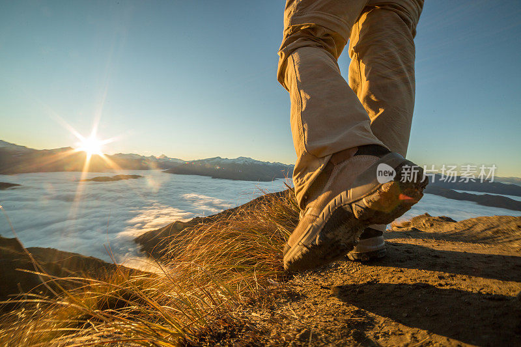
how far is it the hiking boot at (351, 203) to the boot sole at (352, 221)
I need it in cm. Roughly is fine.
3
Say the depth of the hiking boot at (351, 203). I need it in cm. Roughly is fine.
41
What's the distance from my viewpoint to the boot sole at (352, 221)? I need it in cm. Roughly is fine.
41
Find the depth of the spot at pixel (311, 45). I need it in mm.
531
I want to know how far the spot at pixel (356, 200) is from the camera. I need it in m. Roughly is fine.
0.40
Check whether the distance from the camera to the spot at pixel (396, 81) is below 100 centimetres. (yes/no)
yes
